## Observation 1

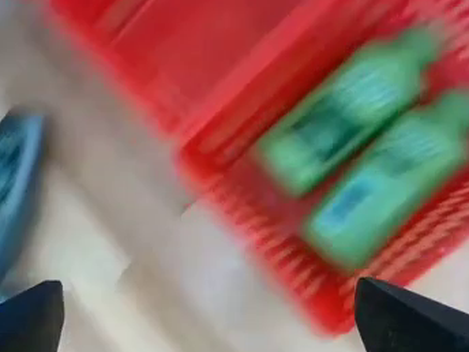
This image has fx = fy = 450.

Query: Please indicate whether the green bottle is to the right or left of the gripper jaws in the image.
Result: Right.
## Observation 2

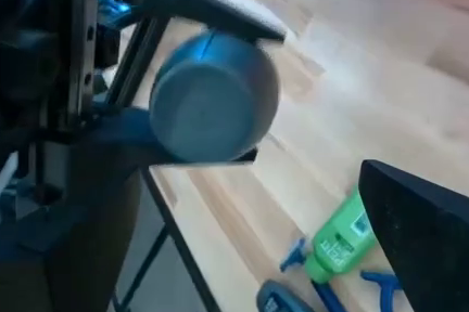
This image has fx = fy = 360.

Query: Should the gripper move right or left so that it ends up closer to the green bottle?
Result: Right.
